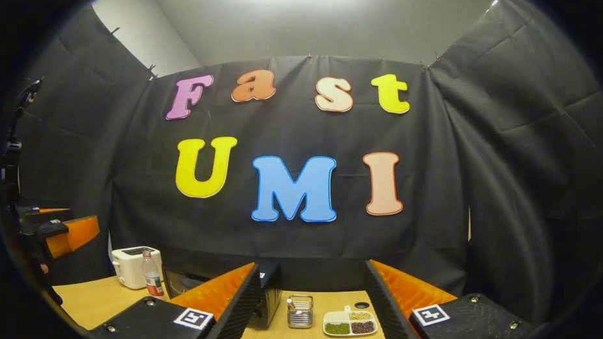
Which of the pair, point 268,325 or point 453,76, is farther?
point 453,76

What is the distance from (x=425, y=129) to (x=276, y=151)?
27.43 inches

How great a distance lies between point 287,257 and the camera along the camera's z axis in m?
0.762

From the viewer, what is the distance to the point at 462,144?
722 mm

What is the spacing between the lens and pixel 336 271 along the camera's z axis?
2.381 ft

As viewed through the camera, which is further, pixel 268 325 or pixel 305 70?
pixel 305 70

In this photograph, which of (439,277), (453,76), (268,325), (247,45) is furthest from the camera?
(247,45)

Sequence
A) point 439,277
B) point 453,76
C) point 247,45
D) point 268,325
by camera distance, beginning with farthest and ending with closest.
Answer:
point 247,45 → point 453,76 → point 439,277 → point 268,325

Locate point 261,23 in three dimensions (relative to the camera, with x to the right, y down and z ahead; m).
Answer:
(-0.437, -1.753, 1.652)

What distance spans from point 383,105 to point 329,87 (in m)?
0.280

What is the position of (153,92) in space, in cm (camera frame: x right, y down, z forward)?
(-101.1, -60.5, 106.3)

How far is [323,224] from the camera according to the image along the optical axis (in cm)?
78.3

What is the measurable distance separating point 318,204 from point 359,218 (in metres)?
0.173

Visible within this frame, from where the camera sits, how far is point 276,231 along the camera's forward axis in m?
0.795

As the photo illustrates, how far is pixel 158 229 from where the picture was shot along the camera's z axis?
2.745ft

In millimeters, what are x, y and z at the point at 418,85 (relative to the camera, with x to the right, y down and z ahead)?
(629, -530, 923)

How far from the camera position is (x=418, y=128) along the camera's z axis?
84.5cm

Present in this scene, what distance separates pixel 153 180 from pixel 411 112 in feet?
4.507

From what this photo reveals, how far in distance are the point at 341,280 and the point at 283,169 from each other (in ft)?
1.868

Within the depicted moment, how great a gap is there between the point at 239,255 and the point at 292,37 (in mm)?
2235

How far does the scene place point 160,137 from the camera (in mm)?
969

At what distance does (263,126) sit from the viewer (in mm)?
914
